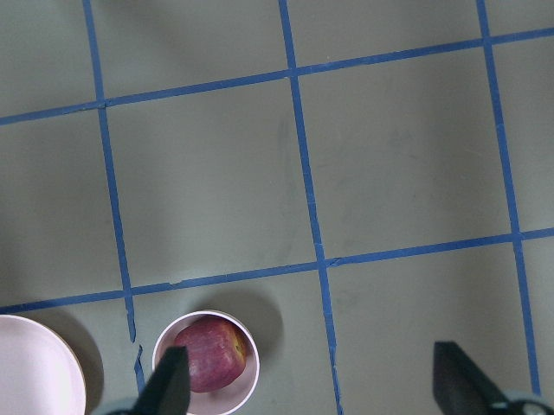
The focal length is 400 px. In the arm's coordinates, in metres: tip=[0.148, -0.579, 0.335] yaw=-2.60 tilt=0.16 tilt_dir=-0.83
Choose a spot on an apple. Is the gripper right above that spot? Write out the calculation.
Apple: pixel (214, 341)
Going straight down, the gripper lands at: (300, 270)
Gap right in the image ≈ -0.097 m
Gap up in the image ≈ -0.071 m
Image right, in the arm's axes = (cos(yaw), sin(yaw)) = (cos(-2.60), sin(-2.60)) = (-0.857, -0.516)
Image up, in the arm's axes = (-sin(yaw), cos(yaw)) = (0.516, -0.857)
Move = gap right × image right + gap up × image up = -0.097 × (-0.857, -0.516) + (-0.071) × (0.516, -0.857) = (0.046, 0.111) m
Target = tip + move = (0.148, -0.579) + (0.046, 0.111) = (0.194, -0.468) m
Length of the move = √(0.046² + 0.111²) = 0.120 m
Lined up (within 0.02 m)? 0.120 ≥ 0.02, so no
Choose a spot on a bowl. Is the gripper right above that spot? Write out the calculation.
Bowl: pixel (223, 401)
Going straight down, the gripper lands at: (300, 270)
Gap right in the image ≈ -0.095 m
Gap up in the image ≈ -0.150 m
Image right, in the arm's axes = (cos(yaw), sin(yaw)) = (cos(-2.60), sin(-2.60)) = (-0.857, -0.516)
Image up, in the arm's axes = (-sin(yaw), cos(yaw)) = (0.516, -0.857)
Move = gap right × image right + gap up × image up = -0.095 × (-0.857, -0.516) + (-0.150) × (0.516, -0.857) = (0.004, 0.178) m
Target = tip + move = (0.148, -0.579) + (0.004, 0.178) = (0.152, -0.401) m
Length of the move = √(0.004² + 0.178²) = 0.178 m
Lined up (within 0.02 m)? 0.178 ≥ 0.02, so no
